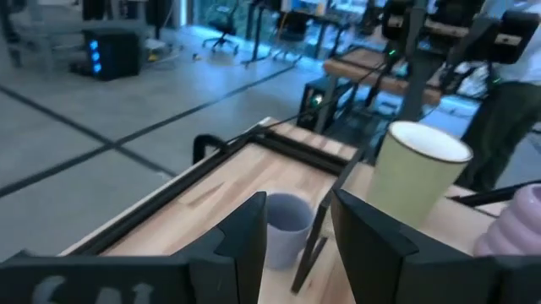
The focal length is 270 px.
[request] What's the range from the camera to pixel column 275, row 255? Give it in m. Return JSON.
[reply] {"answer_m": 0.42}
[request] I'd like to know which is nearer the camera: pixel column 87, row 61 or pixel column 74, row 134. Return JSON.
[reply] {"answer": "pixel column 74, row 134"}
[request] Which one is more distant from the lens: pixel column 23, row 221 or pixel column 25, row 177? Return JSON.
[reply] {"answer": "pixel column 25, row 177"}
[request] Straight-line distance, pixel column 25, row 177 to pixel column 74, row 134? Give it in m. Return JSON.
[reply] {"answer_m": 0.53}
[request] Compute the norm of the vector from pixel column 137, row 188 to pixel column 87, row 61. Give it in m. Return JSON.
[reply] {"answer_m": 2.09}
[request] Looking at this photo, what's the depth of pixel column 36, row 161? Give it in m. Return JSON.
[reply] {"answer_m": 1.74}
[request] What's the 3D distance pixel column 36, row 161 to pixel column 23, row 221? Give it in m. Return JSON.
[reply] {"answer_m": 0.55}
